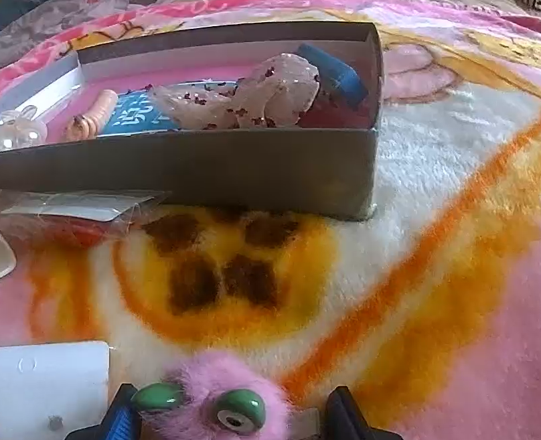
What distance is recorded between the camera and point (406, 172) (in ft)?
0.65

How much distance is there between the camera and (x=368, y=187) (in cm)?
16.3

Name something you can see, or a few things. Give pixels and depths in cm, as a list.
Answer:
- blanket [538, 269]: 13.7 cm
- earring card [31, 396]: 10.9 cm
- pink fuzzy clip [221, 432]: 9.6 cm
- box [170, 167]: 17.4 cm

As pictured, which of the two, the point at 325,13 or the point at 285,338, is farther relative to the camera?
the point at 325,13

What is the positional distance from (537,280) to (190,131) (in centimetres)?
14.8

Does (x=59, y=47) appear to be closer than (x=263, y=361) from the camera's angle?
No

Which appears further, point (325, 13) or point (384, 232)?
point (325, 13)

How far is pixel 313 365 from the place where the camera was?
0.12 meters

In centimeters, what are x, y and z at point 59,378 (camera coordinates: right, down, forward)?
(-6.9, 5.0, 11.5)

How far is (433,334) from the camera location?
0.12 meters

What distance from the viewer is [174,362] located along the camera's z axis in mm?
131

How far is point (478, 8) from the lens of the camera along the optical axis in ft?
2.04

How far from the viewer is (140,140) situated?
0.17 m

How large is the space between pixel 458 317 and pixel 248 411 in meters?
0.08

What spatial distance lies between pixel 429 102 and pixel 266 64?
13.1cm

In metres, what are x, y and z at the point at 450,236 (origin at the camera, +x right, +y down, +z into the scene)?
(0.073, 0.004, 0.156)

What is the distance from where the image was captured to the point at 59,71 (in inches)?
14.39

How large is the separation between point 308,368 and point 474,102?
23.7 centimetres
